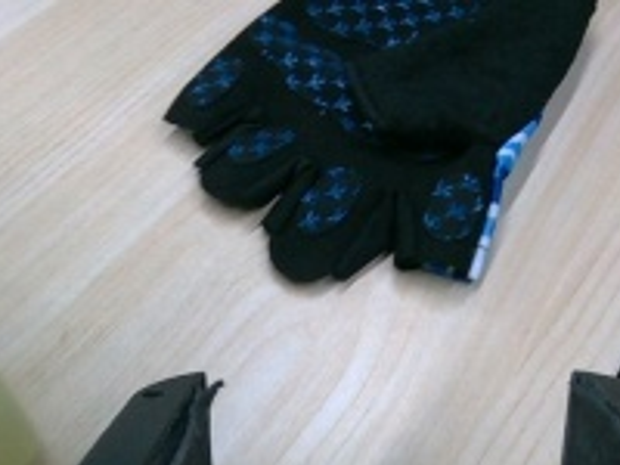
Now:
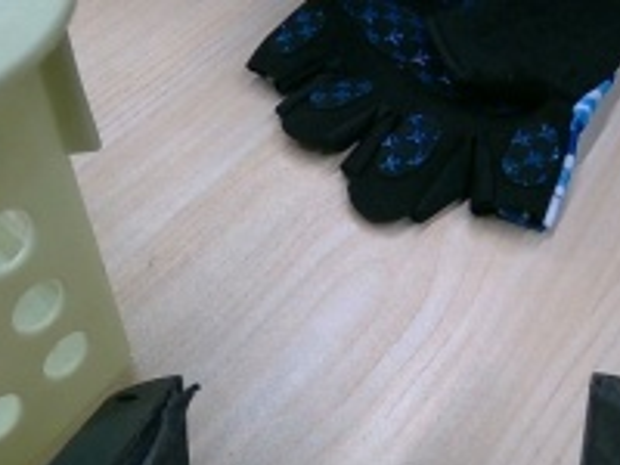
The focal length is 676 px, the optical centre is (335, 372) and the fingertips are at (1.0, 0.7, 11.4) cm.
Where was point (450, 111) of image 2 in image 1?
[372, 161]
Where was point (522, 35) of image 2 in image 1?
[444, 77]
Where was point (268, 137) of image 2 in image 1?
[186, 195]
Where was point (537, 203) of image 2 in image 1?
[461, 257]
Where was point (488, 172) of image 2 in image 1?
[410, 226]
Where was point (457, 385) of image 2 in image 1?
[381, 456]
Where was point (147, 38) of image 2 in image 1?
[63, 90]
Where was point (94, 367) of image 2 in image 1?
out of view
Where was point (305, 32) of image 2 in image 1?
[222, 82]
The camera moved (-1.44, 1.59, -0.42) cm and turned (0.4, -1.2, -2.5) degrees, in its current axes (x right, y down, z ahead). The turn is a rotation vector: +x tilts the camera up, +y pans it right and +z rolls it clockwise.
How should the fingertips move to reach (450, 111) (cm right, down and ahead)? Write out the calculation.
Match in image 1: (372, 161)
Lens distortion: small
Without the rotation = (372, 161) rotated by (-0.4, 1.2, 2.5) degrees = (395, 168)
Shift in y = 168 - 111 = 57 px
Pixels from centre = 168 - 372 = -204 px
Depth = (focal length * move down - pixels from centre * move ahead) / shift = (676 * 1.59 - (-204) * (-0.42)) / 57 = (1074.84 - 85.68) / 57 = 989.16 / 57 = 17.4 cm
Right of the camera = (x - centre x) * depth / focal length = (450 - 335) * 17.4 / 676 = 3.0 cm
Down from the camera = (y - centre y) * depth / focal length = (111 - 372) * 17.4 / 676 = -6.7 cm
Offset = (right, down, depth) - fingertips = (3.0, -6.7, 17.4) - (1.0, 0.7, 11.4) = (2.0, -7.4, 6.0) cm
Between the fingers? no
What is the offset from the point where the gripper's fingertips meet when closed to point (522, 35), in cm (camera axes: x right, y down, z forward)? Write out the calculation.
Match in image 1: (444, 77)
Lens distortion: small
Without the rotation = (444, 77) rotated by (-0.4, 1.2, 2.5) degrees = (471, 87)
Shift in y = 87 - 35 = 52 px
Pixels from centre = 87 - 372 = -285 px
Depth = (focal length * move down - pixels from centre * move ahead) / shift = (676 * 1.59 - (-285) * (-0.42)) / 52 = (1074.84 - 119.7) / 52 = 955.14 / 52 = 18.4 cm
Right of the camera = (x - centre x) * depth / focal length = (522 - 335) * 18.4 / 676 = 5.1 cm
Down from the camera = (y - centre y) * depth / focal length = (35 - 372) * 18.4 / 676 = -9.2 cm
Offset = (right, down, depth) - fingertips = (5.1, -9.2, 18.4) - (1.0, 0.7, 11.4) = (4.1, -9.9, 7.0) cm
Between the fingers? no
